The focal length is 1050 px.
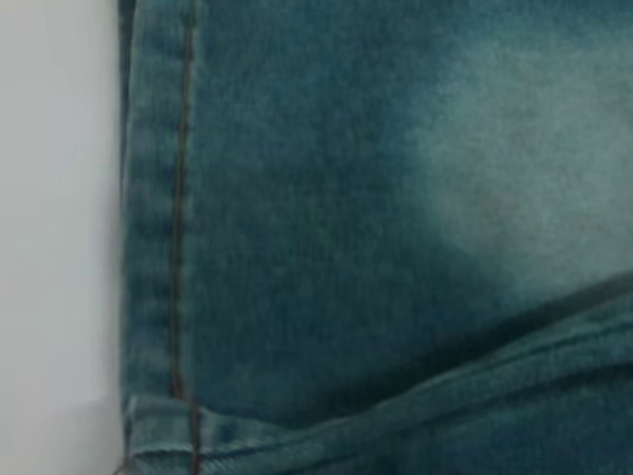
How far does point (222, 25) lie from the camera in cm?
29.7

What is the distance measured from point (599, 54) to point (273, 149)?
3.91 inches

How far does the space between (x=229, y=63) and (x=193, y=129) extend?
23mm

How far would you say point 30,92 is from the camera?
11.25 inches

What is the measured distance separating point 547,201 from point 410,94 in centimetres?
4.8

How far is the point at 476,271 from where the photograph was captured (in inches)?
10.61

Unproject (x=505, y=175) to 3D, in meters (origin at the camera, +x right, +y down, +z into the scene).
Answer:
(0.051, -0.017, 0.282)

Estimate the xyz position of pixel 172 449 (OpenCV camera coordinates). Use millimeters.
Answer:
(-32, 48, 240)

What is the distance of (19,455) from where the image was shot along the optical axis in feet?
0.812

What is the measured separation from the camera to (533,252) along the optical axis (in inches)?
10.74

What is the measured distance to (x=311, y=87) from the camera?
29.0 cm

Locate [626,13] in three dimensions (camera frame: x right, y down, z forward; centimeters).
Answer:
(9.1, -6.6, 30.7)

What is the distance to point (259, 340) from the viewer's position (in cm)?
25.9

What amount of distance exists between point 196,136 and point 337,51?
0.155 ft

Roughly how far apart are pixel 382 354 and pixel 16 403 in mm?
87

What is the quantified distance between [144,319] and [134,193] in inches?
1.36

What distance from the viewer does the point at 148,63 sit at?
0.290 m

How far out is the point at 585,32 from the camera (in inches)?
11.95
